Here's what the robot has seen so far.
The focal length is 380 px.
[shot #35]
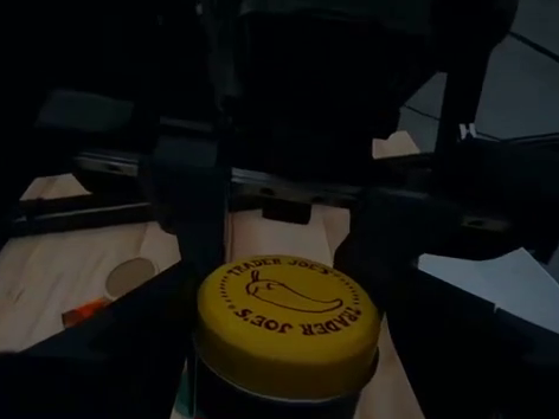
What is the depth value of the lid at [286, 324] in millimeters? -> about 89mm
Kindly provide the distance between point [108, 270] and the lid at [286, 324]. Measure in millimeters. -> about 519mm
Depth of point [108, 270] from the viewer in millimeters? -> about 541mm
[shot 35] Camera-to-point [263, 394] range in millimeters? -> about 85mm
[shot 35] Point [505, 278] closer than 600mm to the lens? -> yep
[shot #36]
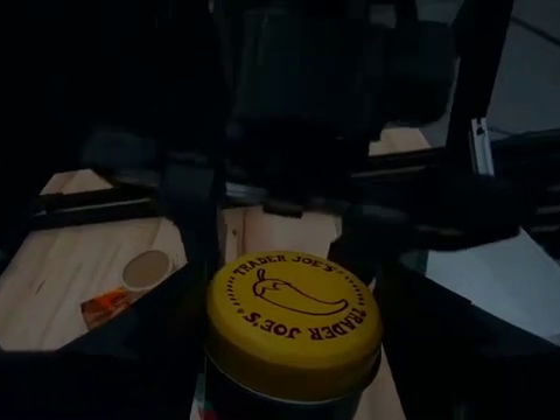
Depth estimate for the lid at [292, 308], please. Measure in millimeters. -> about 89mm
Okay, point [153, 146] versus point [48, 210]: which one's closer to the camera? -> point [153, 146]
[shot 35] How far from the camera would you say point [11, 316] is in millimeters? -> about 492mm
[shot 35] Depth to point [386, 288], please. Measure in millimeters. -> about 106mm
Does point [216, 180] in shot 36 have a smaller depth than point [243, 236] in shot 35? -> yep
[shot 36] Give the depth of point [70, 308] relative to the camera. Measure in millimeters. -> about 499mm
